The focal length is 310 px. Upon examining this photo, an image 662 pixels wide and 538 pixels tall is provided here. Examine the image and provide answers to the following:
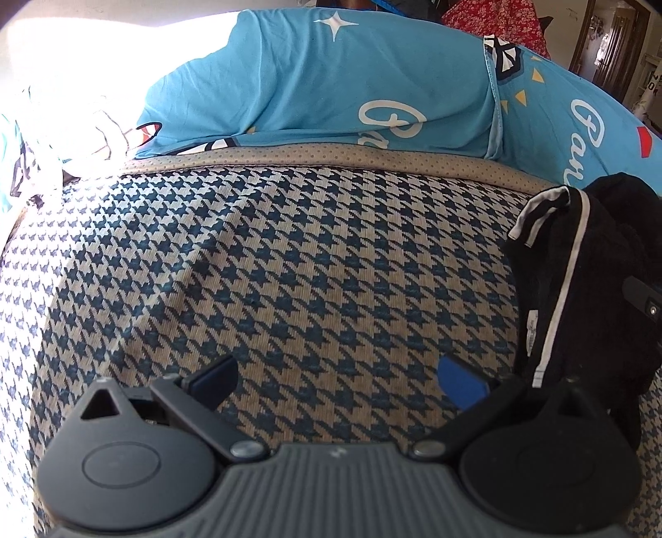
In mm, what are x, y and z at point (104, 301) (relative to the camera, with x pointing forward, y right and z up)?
(205, -197, -14)

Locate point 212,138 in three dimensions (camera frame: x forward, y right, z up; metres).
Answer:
(0.310, -0.147, 0.171)

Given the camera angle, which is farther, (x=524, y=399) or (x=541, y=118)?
(x=541, y=118)

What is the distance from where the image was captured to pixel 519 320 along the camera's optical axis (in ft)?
0.719

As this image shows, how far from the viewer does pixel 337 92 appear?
0.961ft

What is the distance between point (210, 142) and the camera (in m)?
0.306

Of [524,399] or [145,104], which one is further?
[145,104]

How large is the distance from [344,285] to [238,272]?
84mm

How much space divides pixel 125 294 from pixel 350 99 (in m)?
0.299

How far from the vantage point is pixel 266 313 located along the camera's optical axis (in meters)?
0.217

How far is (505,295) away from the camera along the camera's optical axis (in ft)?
0.781

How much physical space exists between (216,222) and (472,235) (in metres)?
0.237

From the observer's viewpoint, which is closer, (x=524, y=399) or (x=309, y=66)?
(x=524, y=399)

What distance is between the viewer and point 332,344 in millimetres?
208

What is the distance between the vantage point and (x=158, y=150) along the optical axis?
31.2 centimetres

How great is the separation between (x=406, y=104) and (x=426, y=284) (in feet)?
0.692

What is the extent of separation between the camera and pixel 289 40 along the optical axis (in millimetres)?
253

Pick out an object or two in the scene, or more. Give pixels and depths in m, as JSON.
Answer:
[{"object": "blue printed cover", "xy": [352, 83], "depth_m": 0.286}, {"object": "bare houndstooth seat", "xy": [290, 265], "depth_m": 0.240}]
